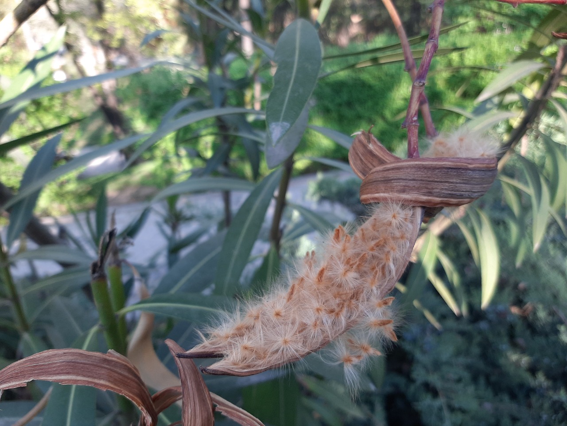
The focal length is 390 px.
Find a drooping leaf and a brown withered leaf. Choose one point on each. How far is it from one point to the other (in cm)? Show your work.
Drooping leaf: at (182, 124), depth ≈ 22.3 cm
Brown withered leaf: at (149, 356), depth ≈ 17.5 cm
Offset in the image plane ≈ 11.4 cm
Depth offset = 22.3 − 17.5 = 4.8 cm
Straight-line distance = √(offset in the image plane² + depth offset²) = √(11.4² + 4.8²) = 12.4 cm
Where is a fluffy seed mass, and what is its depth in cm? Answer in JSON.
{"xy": [324, 301], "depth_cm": 11.6}
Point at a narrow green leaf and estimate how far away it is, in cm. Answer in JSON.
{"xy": [71, 167], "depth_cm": 23.0}
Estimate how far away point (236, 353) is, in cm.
10.8
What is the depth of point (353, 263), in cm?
12.0
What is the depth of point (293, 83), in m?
0.15
